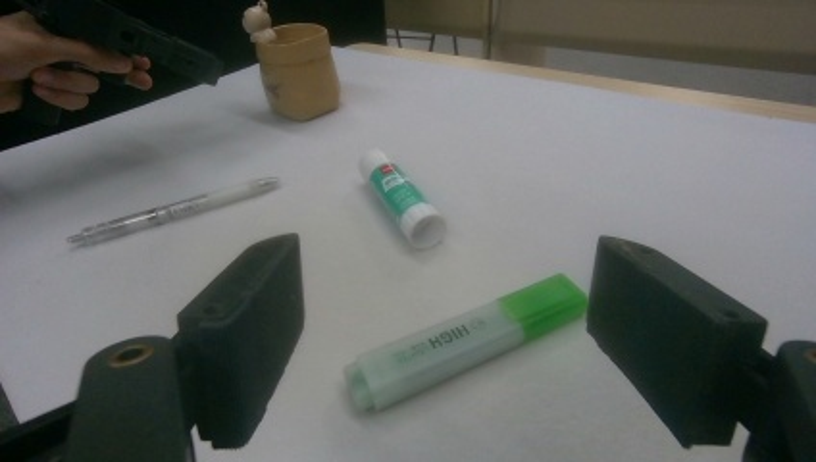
The physical width of the green highlighter comes out to 2.2 cm.
Between the tan cup and the green highlighter, the one that comes first in depth is the green highlighter.
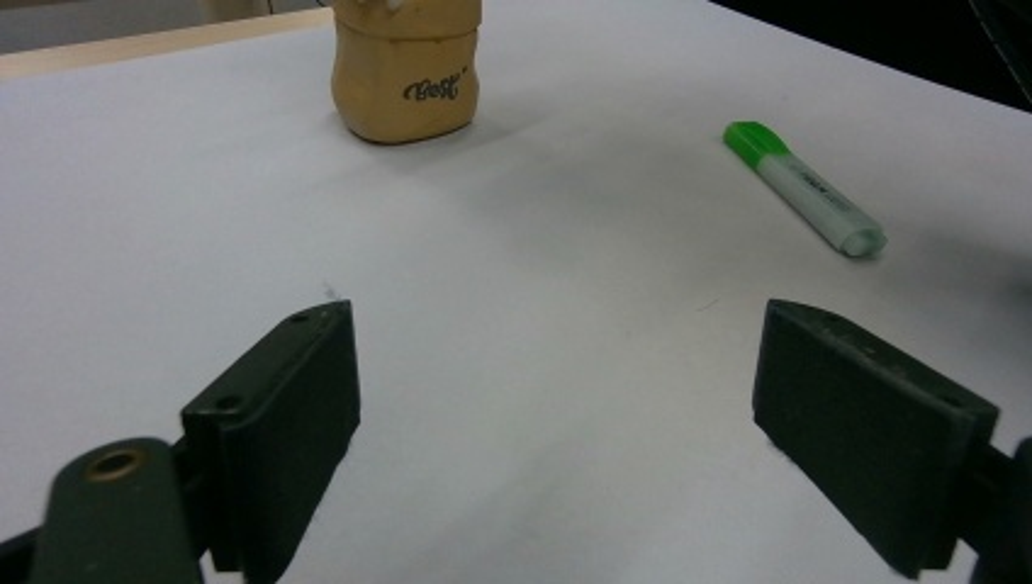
The physical width of the green-capped highlighter comes out to 2.3 cm.
Between the bright green cap and the green-capped highlighter, the one that comes first in depth is the green-capped highlighter.
